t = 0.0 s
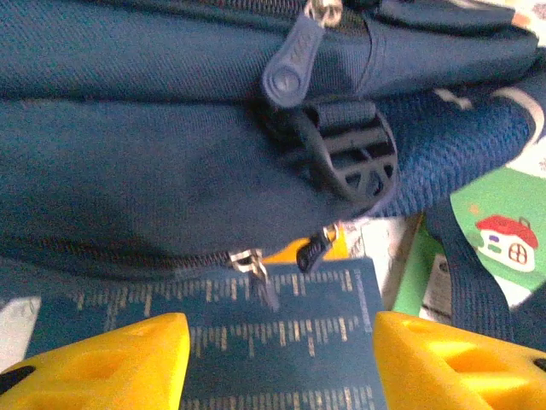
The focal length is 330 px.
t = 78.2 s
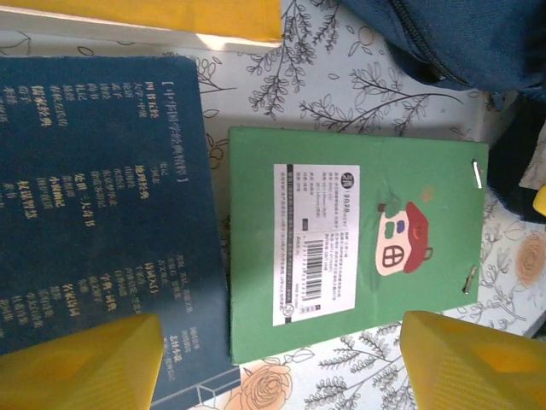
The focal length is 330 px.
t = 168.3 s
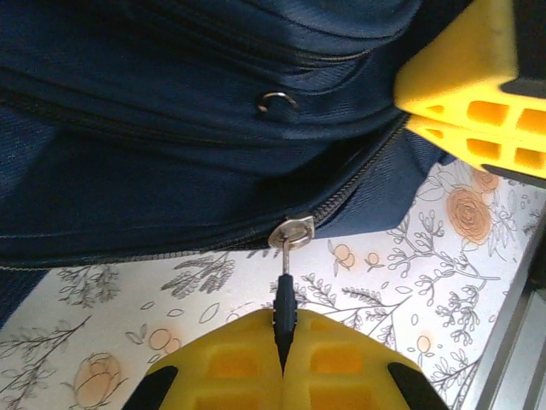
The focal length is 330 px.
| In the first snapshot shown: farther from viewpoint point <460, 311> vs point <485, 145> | point <460, 311> |
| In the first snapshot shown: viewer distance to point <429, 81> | 0.149 metres |
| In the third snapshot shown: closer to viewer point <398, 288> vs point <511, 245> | point <398, 288> |
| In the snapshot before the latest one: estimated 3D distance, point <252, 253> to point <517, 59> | 0.130 metres |
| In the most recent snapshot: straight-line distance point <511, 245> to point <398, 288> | 0.108 metres |
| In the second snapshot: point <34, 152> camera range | 0.094 metres |
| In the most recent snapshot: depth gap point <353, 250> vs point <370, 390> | 0.128 metres |
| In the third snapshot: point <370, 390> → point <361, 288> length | 0.127 metres |
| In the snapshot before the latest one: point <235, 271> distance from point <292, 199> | 0.035 metres |
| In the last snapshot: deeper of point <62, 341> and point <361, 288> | point <361, 288> |
